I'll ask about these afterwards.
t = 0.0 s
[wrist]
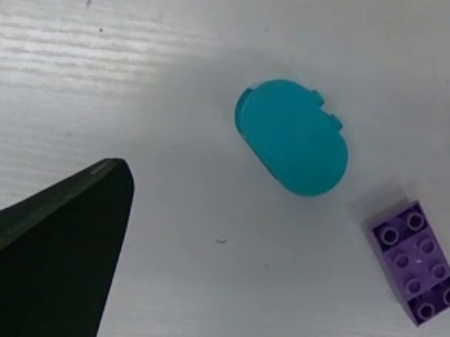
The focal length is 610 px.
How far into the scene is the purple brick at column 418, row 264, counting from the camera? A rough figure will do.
approx. 0.33 m
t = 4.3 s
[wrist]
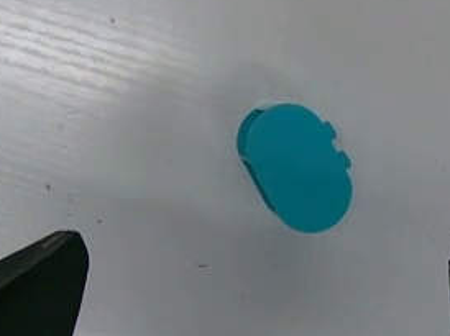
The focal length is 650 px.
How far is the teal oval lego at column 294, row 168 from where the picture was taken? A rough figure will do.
approx. 0.30 m
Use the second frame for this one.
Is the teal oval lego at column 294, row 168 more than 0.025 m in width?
yes
